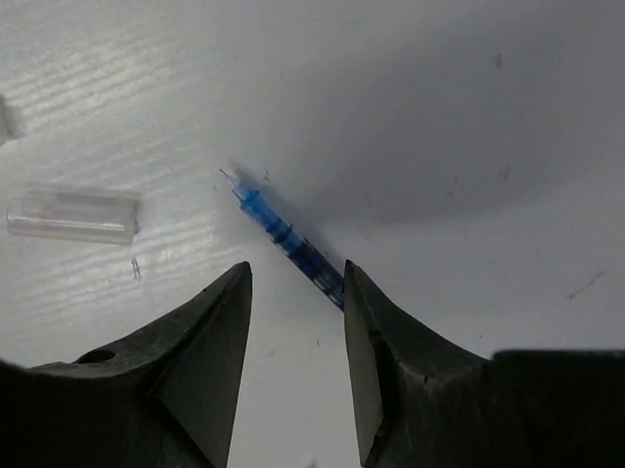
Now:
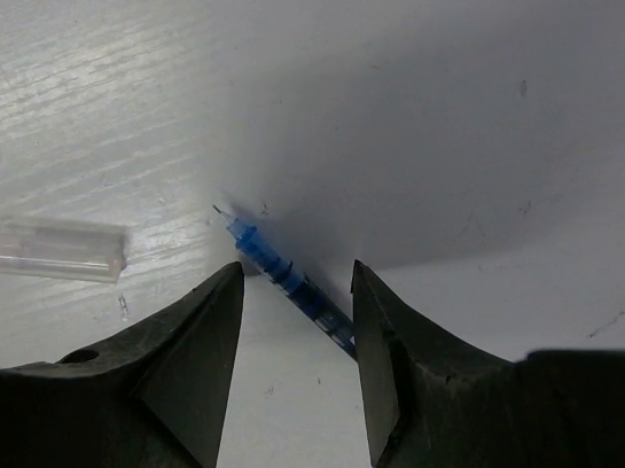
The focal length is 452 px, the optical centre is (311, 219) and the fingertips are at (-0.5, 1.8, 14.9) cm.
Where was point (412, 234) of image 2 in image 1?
[400, 197]
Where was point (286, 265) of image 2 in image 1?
[286, 227]
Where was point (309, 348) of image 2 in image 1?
[307, 309]
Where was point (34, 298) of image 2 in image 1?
[54, 260]
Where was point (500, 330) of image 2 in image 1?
[484, 294]
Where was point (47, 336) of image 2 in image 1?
[64, 299]
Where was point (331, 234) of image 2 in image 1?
[328, 198]
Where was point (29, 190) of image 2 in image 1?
[53, 158]
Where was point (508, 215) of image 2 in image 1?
[489, 179]
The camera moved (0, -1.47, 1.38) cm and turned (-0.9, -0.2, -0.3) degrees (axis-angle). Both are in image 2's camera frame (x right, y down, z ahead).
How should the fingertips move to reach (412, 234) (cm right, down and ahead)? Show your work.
In image 1: (400, 197)
Lens distortion: small
Without the rotation = (400, 197) rotated by (0.9, 0.2, 0.3) degrees = (402, 190)
Shift in y = 190 − 234 = -44 px
Pixels from centre = 190 − 219 = -29 px
Depth = (focal length × move down − pixels from centre × move ahead) ÷ shift = (452 × (-1.47) − (-29) × 1.38) ÷ (-44) = (-664.44 − (-40.02)) ÷ (-44) = -624.42 ÷ (-44) = 14.2 cm
Right of the camera = (x − centre x) × depth ÷ focal length = (412 − 311) × 14.2 ÷ 452 = 3.2 cm
Down from the camera = (y − centre y) × depth ÷ focal length = (234 − 219) × 14.2 ÷ 452 = 0.5 cm
From the fingertips = (right, down, depth) − fingertips = (3.2, 0.5, 14.2) − (-0.5, 1.8, 14.9) = (3.7, -1.3, -0.7) cm
Would the fingertips close on that exact spot? maybe
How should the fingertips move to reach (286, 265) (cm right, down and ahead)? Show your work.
In image 1: (286, 227)
Lens distortion: small
Without the rotation = (286, 227) rotated by (0.9, 0.2, 0.3) degrees = (288, 220)
Shift in y = 220 − 265 = -45 px
Pixels from centre = 220 − 219 = 1 px
Depth = (focal length × move down − pixels from centre × move ahead) ÷ shift = (452 × (-1.47) − 1 × 1.38) ÷ (-45) = (-664.44 − 1.38) ÷ (-45) = -665.82 ÷ (-45) = 14.8 cm
Right of the camera = (x − centre x) × depth ÷ focal length = (286 − 311) × 14.8 ÷ 452 = -0.8 cm
Down from the camera = (y − centre y) × depth ÷ focal length = (265 − 219) × 14.8 ÷ 452 = 1.5 cm
From the fingertips = (right, down, depth) − fingertips = (-0.8, 1.5, 14.8) − (-0.5, 1.8, 14.9) = (-0.3, -0.3, -0.1) cm
Would the fingertips close on that exact spot? yes
